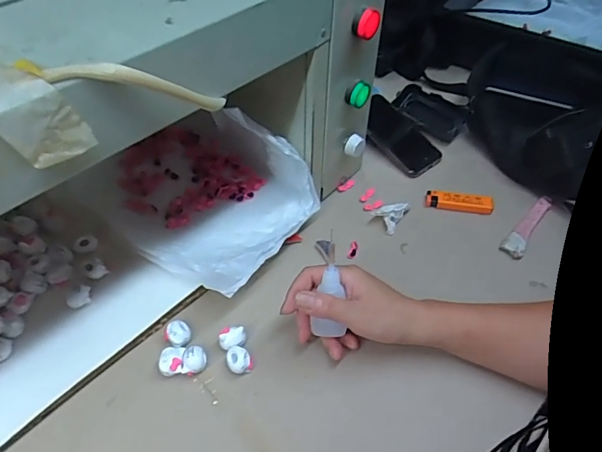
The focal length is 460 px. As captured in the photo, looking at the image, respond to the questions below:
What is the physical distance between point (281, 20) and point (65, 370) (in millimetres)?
365

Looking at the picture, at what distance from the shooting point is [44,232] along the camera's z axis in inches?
20.83

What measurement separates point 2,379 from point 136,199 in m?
0.237

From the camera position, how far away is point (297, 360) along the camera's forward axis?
45.3 cm

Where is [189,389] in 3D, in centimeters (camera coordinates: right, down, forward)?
(-10.5, 15.4, 43.3)

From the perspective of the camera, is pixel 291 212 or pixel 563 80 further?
pixel 563 80

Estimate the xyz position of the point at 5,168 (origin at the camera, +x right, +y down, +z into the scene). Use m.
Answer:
(-0.170, -0.033, 0.265)

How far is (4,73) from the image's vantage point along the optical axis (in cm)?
26.8

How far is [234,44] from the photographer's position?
34.7cm

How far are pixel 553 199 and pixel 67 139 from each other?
1.849 feet

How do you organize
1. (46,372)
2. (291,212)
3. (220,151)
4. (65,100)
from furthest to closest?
(220,151) > (291,212) > (46,372) > (65,100)

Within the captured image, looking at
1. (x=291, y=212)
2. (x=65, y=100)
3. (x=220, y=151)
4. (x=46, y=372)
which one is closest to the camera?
(x=65, y=100)

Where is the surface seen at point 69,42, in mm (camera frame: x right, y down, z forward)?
(-152, -120, 301)

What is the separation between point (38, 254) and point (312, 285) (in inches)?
11.59

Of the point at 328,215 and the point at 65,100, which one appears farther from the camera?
the point at 328,215

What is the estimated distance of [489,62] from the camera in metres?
0.680

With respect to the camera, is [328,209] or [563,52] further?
[563,52]

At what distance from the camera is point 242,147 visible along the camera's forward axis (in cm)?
59.5

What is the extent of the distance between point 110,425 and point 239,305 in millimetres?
161

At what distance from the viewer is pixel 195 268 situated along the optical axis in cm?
46.5

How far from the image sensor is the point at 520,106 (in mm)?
659

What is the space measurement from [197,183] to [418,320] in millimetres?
322

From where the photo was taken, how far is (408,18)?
2.460 feet
